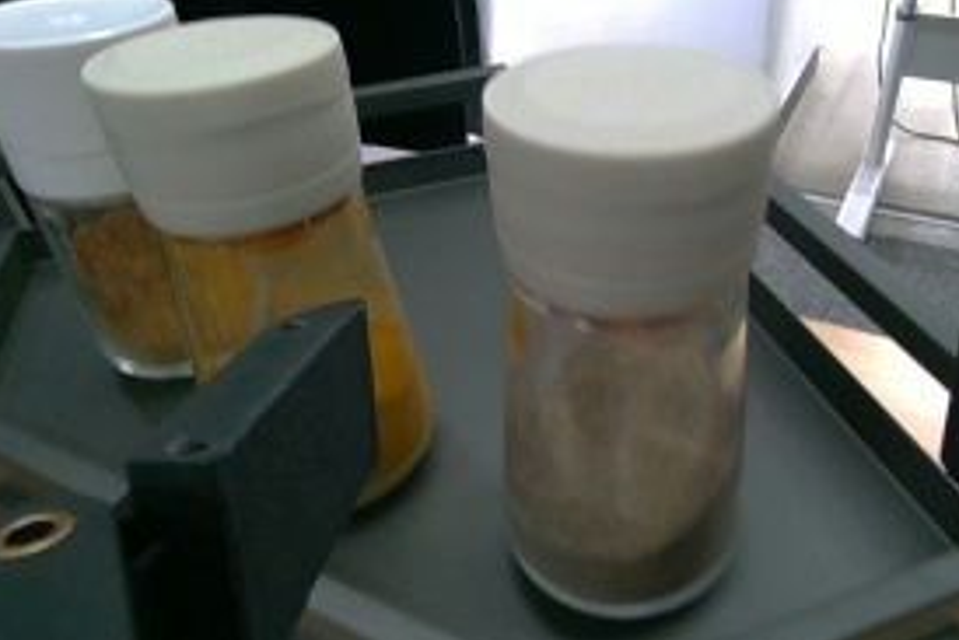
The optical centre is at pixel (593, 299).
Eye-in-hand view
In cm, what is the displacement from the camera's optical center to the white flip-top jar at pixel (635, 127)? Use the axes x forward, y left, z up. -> 13.2, -0.7, 3.0
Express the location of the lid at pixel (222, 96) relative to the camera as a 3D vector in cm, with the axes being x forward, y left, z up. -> 15.7, 7.7, 4.2
